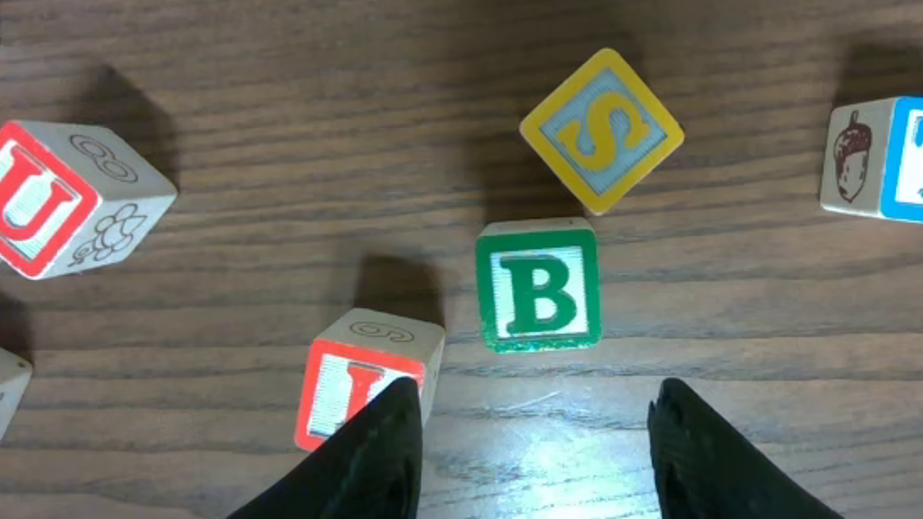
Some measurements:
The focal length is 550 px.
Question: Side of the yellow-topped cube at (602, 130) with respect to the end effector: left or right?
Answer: Right.

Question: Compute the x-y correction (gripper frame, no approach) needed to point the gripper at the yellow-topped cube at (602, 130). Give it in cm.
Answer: Right by 1.7 cm, up by 3.3 cm.

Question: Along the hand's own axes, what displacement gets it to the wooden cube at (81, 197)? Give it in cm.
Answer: Left by 11.2 cm, up by 1.7 cm, forward by 5.2 cm.

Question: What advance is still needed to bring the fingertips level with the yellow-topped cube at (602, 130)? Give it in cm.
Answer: 5.5 cm.

